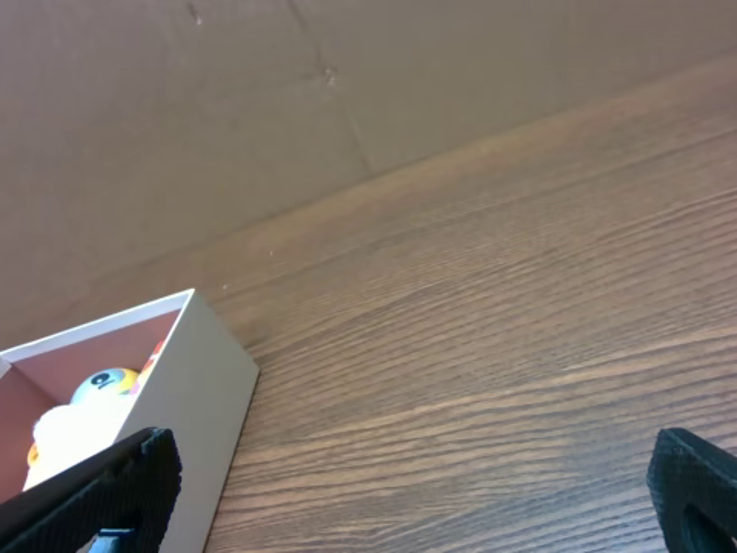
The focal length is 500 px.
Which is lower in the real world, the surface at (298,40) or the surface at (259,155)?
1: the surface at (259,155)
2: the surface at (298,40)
1
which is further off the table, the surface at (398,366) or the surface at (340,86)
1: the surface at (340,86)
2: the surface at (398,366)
1
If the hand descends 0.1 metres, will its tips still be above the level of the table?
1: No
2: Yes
2
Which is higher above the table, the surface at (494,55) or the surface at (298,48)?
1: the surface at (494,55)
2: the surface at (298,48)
2
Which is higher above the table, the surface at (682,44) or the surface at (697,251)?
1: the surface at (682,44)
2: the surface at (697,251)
1
